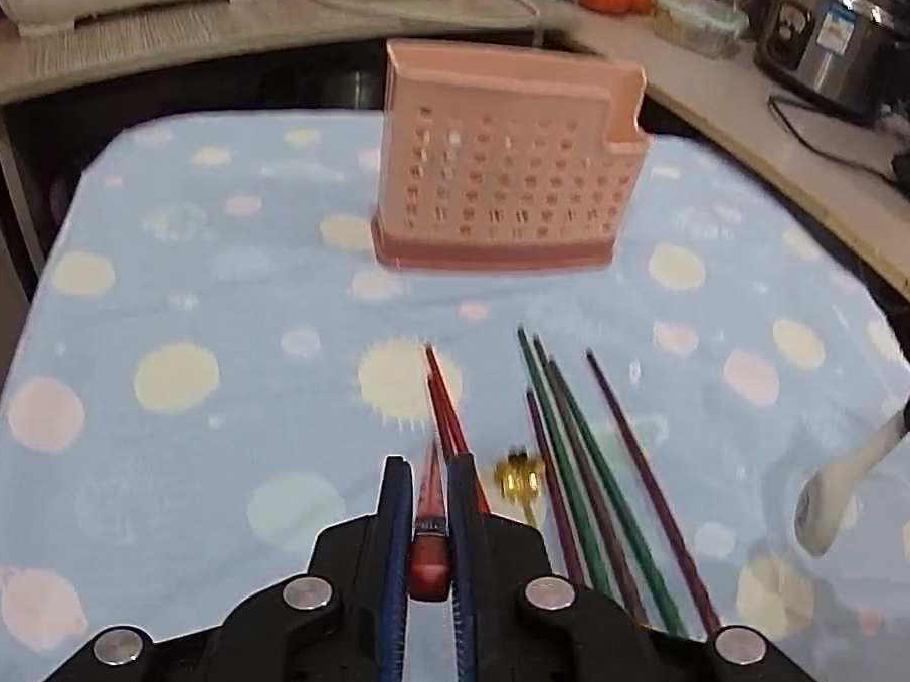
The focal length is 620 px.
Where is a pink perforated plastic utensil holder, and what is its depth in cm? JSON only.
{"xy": [514, 156], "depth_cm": 39.0}
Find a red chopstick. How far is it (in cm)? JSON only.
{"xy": [642, 465], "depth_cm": 33.4}
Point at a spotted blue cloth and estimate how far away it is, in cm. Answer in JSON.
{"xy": [212, 396], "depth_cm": 33.7}
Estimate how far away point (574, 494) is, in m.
0.316
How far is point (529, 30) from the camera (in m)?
0.769
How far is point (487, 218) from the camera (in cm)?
42.2
